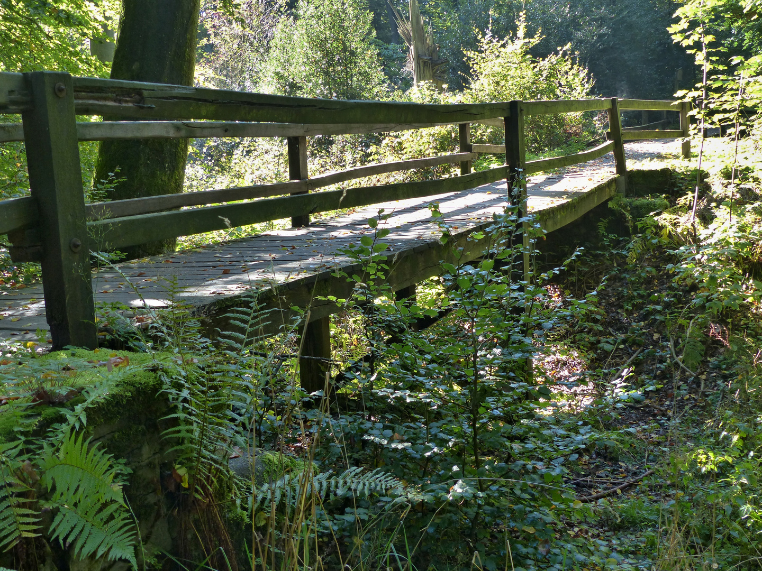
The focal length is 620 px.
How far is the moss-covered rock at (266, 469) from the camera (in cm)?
245.1
